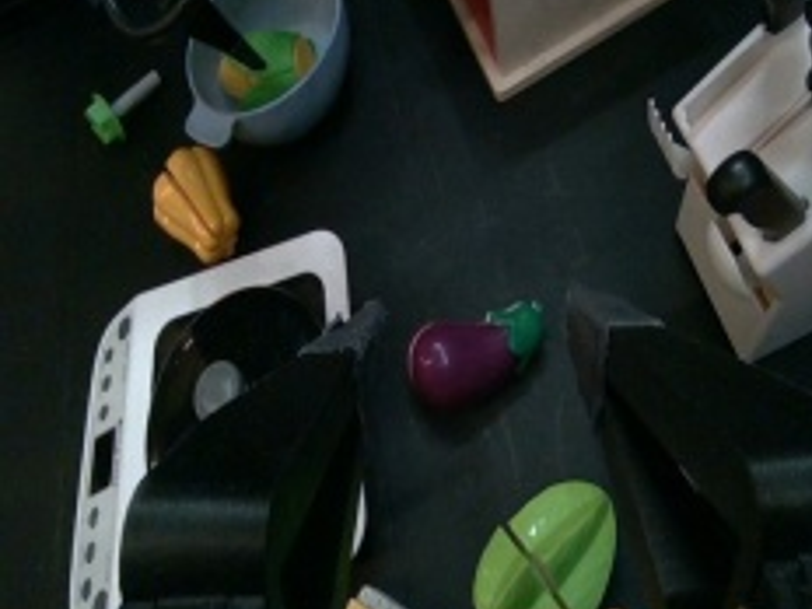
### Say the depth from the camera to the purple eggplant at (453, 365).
Somewhere near 30.9 centimeters.

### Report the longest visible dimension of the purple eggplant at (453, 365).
Roughly 7.6 centimeters.

